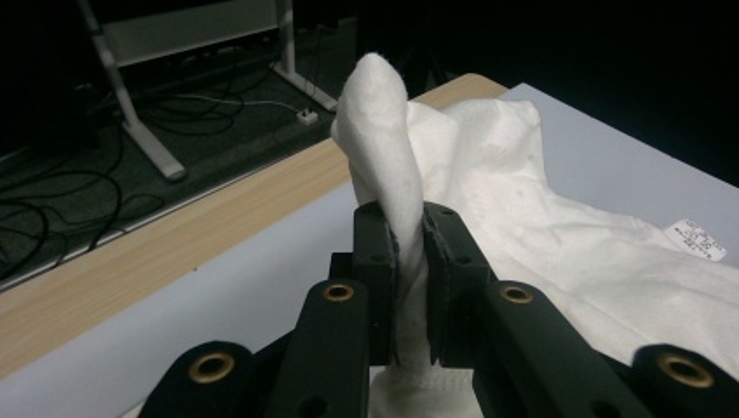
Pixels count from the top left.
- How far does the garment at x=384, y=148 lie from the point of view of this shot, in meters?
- 0.092m
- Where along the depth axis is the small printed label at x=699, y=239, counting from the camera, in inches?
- 17.2in
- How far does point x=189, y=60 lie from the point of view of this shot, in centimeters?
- 185.5cm
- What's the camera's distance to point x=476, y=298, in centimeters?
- 7.3cm
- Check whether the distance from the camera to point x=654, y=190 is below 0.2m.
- No
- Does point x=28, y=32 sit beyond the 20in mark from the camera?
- Yes
